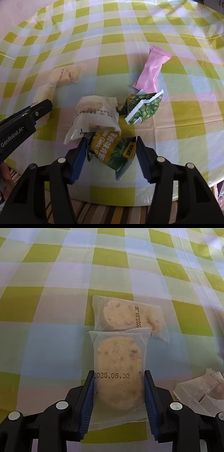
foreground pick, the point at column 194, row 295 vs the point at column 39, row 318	The point at column 39, row 318
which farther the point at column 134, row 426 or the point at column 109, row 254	The point at column 109, row 254
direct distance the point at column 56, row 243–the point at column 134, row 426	290 mm
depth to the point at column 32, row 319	159 mm
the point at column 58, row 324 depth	161 mm
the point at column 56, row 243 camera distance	235 mm
